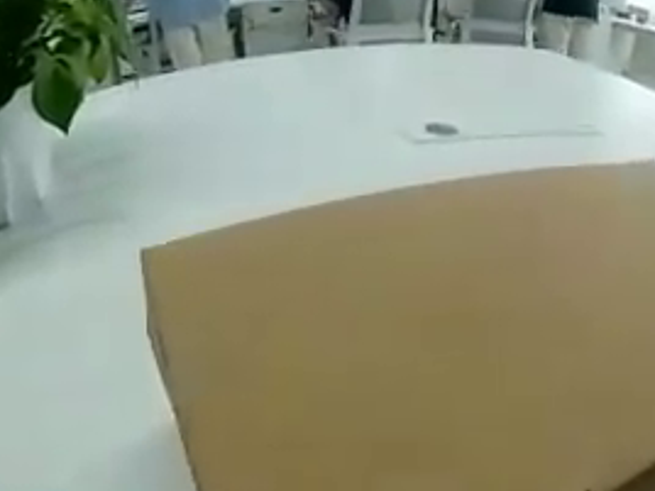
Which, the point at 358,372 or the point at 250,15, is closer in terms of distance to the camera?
the point at 358,372

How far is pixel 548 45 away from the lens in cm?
313.8

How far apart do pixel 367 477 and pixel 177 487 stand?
0.448ft

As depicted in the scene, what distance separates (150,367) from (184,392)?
0.507 feet

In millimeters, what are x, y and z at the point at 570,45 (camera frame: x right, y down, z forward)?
(1593, -1477, 3093)

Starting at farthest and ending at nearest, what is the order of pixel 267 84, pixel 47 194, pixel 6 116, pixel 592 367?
pixel 267 84
pixel 47 194
pixel 6 116
pixel 592 367

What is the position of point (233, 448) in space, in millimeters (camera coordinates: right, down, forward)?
(-22, 46, 111)

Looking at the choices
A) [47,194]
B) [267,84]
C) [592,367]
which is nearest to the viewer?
[592,367]

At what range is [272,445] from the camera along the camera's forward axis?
0.111m

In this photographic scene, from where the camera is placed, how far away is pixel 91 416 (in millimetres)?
239

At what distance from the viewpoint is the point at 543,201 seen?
0.210m

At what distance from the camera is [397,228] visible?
0.189 metres

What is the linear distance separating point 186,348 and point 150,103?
0.714 metres

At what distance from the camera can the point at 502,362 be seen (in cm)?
12.9

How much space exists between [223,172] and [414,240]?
34.0 centimetres

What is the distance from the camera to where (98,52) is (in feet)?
1.555

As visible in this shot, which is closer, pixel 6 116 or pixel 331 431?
pixel 331 431

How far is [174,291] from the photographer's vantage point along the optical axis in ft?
0.541

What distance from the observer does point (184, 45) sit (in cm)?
257.1

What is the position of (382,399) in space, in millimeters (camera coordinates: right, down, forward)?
(13, 37, 120)

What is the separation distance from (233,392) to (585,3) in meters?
3.625

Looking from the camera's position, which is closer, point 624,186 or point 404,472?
point 404,472

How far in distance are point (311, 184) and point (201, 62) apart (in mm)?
2509
